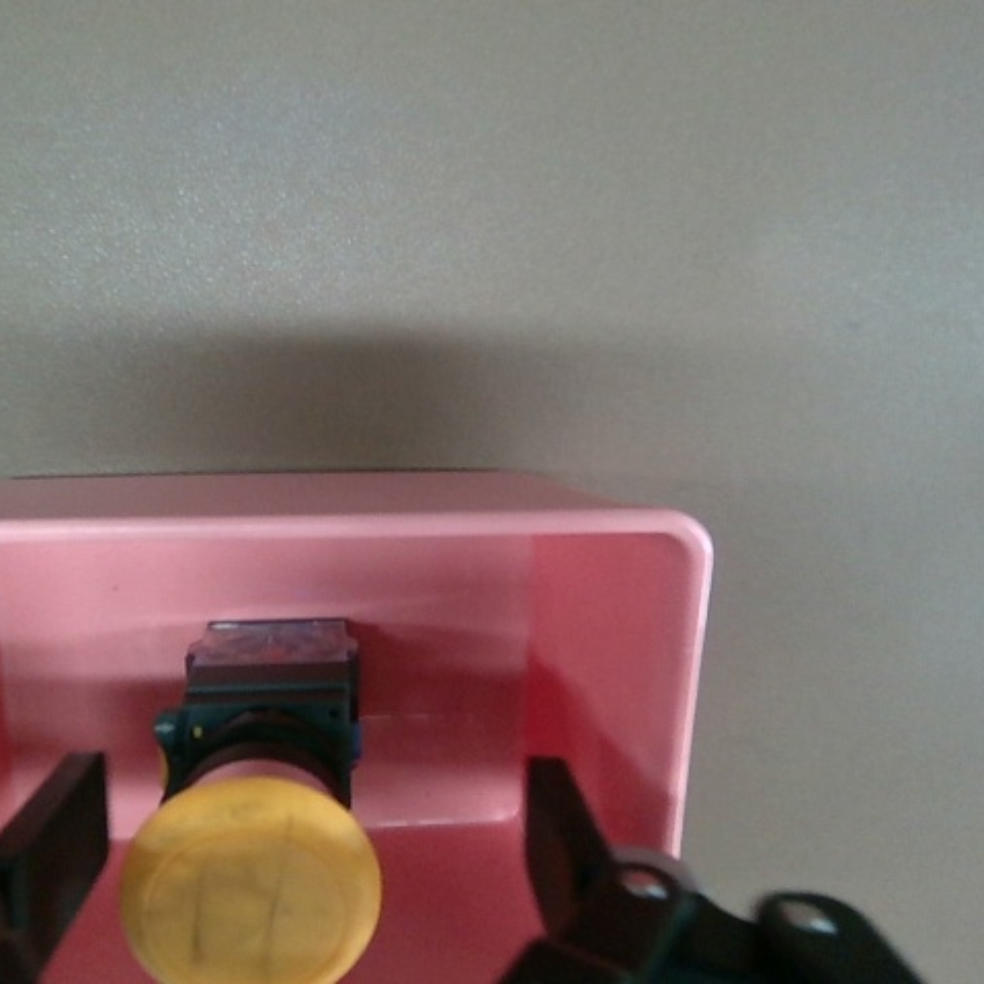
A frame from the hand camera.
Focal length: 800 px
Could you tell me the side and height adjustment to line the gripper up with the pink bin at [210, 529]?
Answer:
1.4 centimeters left and 6.0 centimeters up
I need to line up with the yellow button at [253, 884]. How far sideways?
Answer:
0.7 centimeters left
